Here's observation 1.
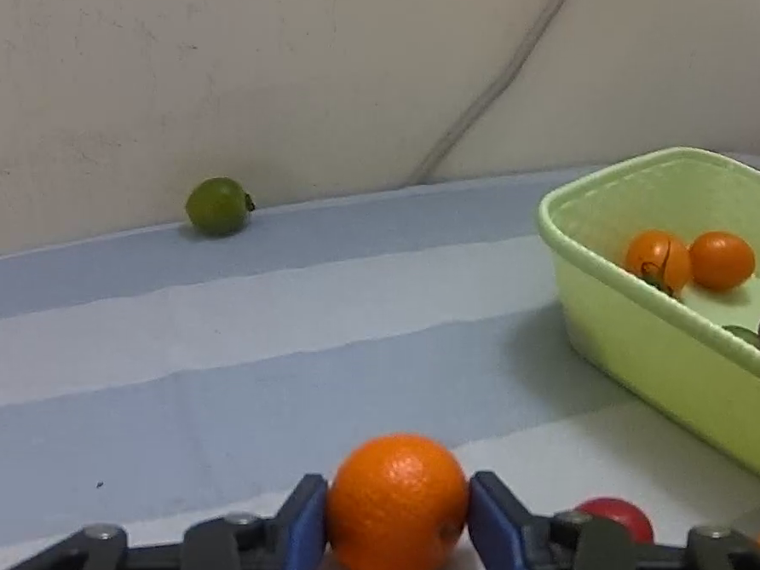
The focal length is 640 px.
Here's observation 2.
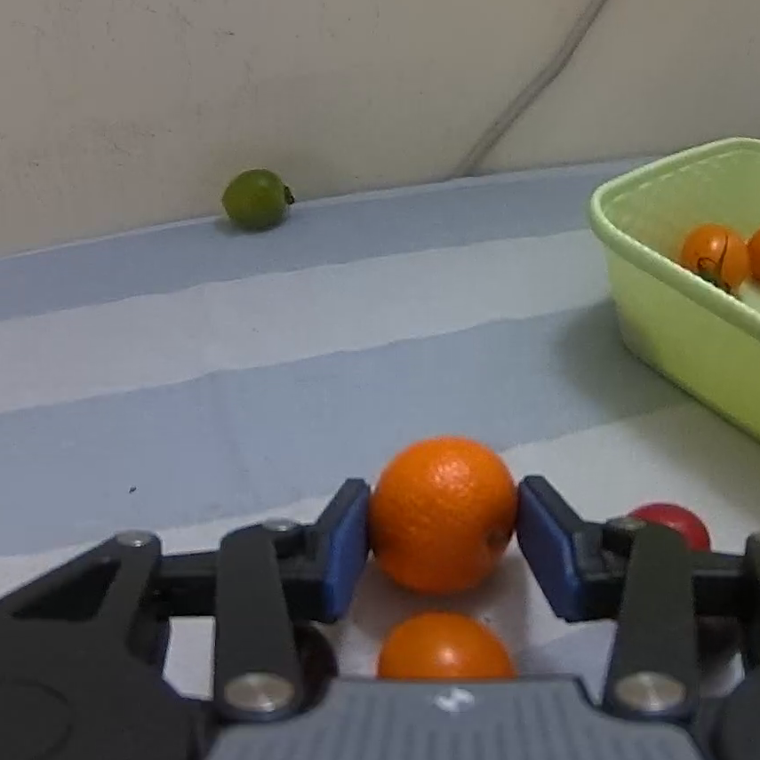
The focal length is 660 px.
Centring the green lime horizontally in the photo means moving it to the right.
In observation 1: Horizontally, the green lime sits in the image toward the left.
